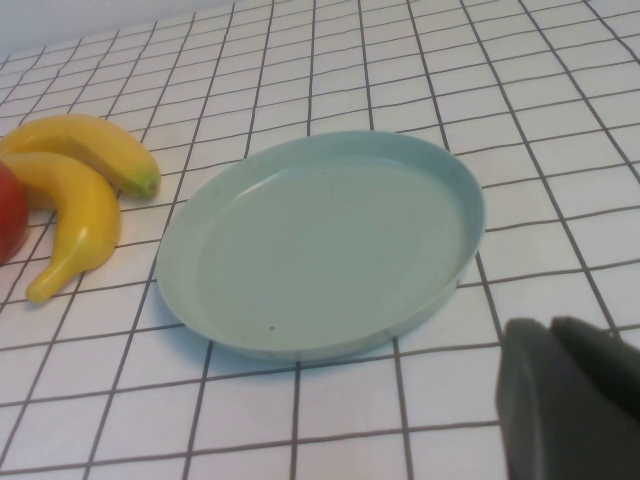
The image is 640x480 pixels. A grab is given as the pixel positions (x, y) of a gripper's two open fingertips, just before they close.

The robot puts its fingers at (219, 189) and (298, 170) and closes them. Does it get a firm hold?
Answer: No

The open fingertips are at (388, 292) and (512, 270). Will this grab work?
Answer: No

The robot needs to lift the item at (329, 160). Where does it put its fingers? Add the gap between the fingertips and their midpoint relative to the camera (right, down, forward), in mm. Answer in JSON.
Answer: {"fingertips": [[403, 257], [503, 309]], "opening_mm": 61, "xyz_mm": [69, 17, 300]}

